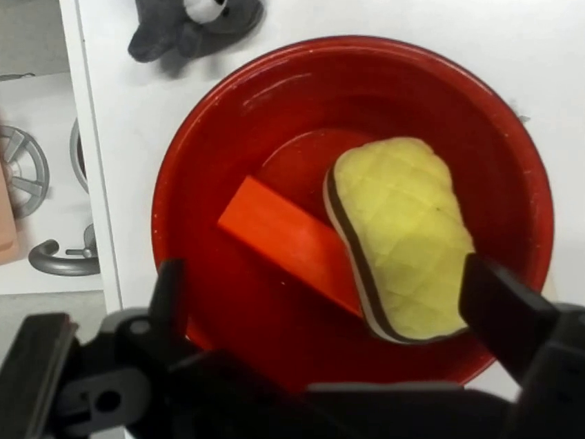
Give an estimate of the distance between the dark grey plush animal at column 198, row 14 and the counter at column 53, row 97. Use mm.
519 millimeters

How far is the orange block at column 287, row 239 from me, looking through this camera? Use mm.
244 millimeters

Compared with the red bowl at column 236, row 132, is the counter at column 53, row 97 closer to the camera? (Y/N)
N

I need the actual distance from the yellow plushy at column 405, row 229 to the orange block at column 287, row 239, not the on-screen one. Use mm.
59 millimeters

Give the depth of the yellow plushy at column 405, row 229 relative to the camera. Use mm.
208 millimeters

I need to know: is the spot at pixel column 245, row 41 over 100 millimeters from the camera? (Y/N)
Y

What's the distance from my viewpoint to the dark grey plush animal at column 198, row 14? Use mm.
214 millimeters

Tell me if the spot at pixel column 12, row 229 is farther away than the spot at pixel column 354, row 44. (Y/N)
Y

